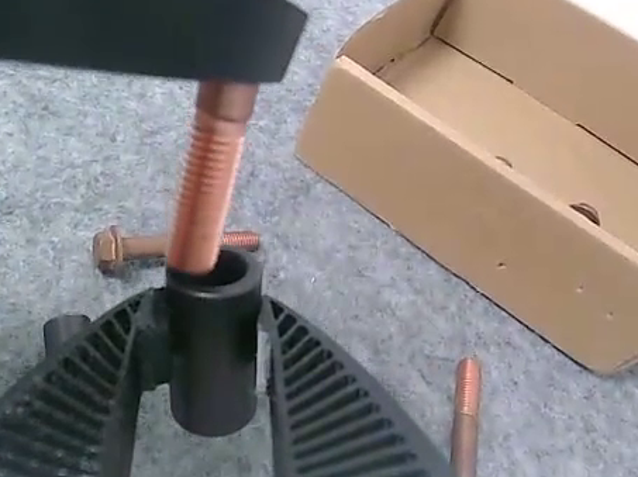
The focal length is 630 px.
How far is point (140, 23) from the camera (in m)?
0.07
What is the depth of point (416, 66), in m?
0.42
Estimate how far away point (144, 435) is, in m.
0.23
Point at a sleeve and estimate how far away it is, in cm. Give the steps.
Pixel: (211, 352)
Edge pixels: (171, 342), (257, 342)
Apparent span = 257 - 171 = 86 px
Real span ≈ 1.7 cm
Distance from the camera = focal length * real span / apparent span = 630 * 1.7 / 86 = 12.5 cm
